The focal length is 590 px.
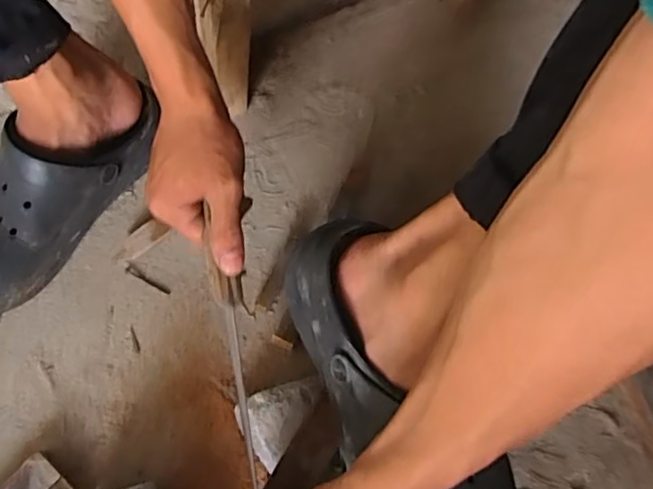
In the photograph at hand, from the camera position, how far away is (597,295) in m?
0.22

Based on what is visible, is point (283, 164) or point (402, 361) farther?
point (283, 164)

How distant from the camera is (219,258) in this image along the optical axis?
1.320 feet

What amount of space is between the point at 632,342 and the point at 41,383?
0.47 m

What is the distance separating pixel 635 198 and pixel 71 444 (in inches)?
18.38

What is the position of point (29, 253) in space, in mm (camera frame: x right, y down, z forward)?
(-261, 7, 477)

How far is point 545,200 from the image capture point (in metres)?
0.22

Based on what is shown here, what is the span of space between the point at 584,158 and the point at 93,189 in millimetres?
418

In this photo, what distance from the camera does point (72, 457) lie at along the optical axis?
0.48 meters

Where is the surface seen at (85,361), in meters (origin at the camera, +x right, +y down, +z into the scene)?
(-0.226, 0.110, 0.510)

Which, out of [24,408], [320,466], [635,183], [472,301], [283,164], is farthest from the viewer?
[283,164]

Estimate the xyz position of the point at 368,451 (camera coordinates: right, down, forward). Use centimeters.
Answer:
(2.0, 11.2, 31.8)

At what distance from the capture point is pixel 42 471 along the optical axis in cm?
45.5

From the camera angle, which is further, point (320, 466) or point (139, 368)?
point (139, 368)

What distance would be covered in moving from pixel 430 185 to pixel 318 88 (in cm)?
15.9

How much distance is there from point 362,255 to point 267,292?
0.17m

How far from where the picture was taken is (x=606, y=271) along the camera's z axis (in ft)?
0.70

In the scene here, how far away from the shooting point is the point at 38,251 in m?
0.48

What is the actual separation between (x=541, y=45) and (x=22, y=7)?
53.6 cm

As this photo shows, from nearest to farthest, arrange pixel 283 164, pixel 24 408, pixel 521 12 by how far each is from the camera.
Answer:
1. pixel 24 408
2. pixel 283 164
3. pixel 521 12

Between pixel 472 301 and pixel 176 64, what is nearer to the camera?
pixel 472 301

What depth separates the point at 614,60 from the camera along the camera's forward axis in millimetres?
199

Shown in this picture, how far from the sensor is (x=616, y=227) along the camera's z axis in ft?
0.68
